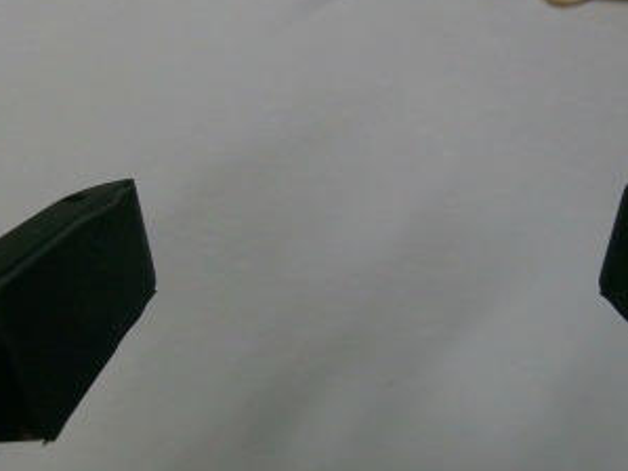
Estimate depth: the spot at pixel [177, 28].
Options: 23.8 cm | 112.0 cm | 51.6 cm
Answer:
23.8 cm
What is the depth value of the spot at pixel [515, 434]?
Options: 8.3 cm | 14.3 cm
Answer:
14.3 cm
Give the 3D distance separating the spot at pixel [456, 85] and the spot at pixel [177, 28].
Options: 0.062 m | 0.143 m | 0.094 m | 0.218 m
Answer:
0.143 m
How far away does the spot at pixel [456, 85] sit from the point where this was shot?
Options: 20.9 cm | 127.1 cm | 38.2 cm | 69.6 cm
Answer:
20.9 cm
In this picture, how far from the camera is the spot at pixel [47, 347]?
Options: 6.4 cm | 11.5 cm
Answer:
6.4 cm
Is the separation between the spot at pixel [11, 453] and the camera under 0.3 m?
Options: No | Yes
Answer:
Yes
